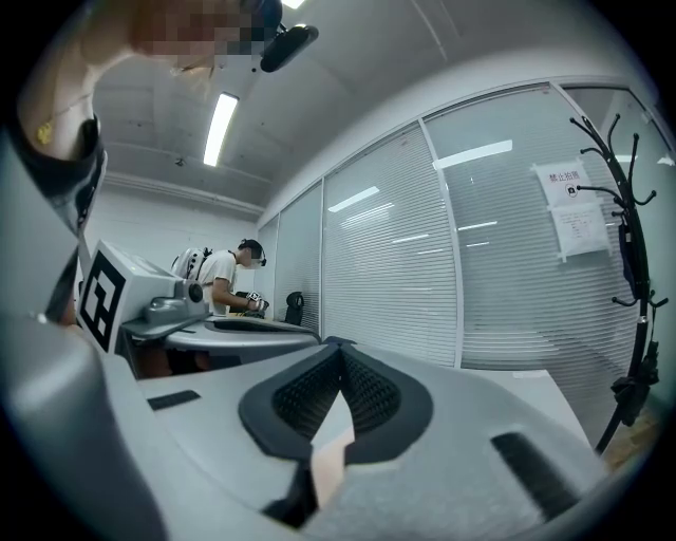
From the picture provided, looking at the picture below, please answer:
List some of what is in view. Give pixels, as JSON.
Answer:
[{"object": "envelope", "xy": [330, 449]}, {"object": "coat rack", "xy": [634, 264]}, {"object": "person", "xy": [228, 278]}]

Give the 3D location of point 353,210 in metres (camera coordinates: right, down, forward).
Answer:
(0.112, -0.441, 1.254)

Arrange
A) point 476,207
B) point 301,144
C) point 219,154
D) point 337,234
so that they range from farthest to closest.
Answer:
point 301,144 > point 219,154 > point 337,234 > point 476,207

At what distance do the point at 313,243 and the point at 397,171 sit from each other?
3.320 feet

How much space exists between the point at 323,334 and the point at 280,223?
5.764ft

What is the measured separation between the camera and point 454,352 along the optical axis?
0.632 m

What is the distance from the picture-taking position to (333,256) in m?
1.360

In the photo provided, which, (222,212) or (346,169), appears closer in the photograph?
(346,169)

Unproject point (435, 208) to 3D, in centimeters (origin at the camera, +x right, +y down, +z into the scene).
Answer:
(55.0, -32.0, 79.7)

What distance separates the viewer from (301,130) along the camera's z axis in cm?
216.2

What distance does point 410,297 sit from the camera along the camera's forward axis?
0.856 m

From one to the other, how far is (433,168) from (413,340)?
3.429 feet

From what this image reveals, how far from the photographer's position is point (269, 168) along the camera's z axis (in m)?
2.895

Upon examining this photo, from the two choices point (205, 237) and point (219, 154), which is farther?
point (205, 237)

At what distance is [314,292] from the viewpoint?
4.871ft

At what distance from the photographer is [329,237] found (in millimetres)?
1430

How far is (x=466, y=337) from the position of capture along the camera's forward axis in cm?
61.2

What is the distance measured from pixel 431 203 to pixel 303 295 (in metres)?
1.381
